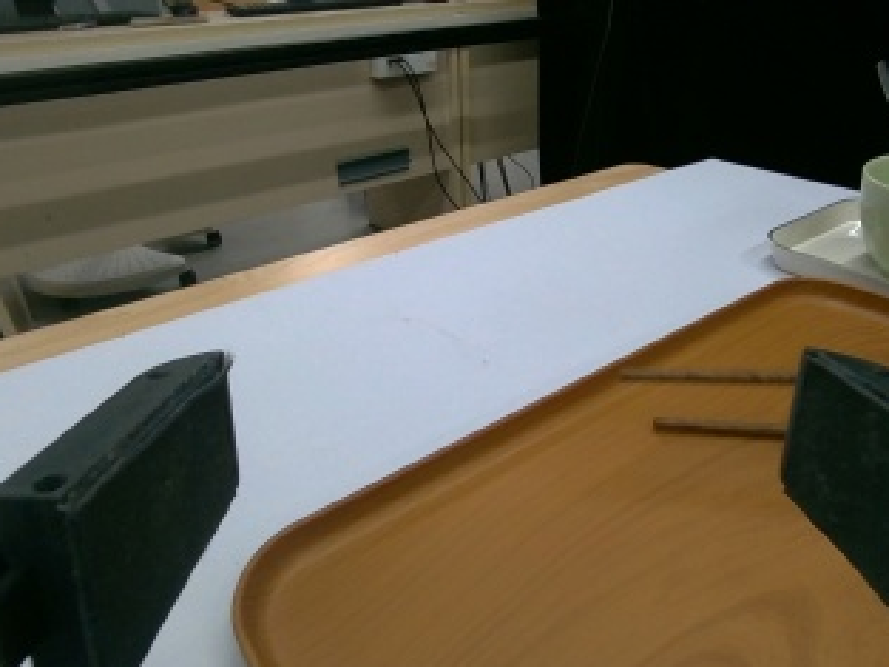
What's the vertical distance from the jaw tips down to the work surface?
4.7 inches
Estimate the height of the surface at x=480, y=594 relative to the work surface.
0.0 inches
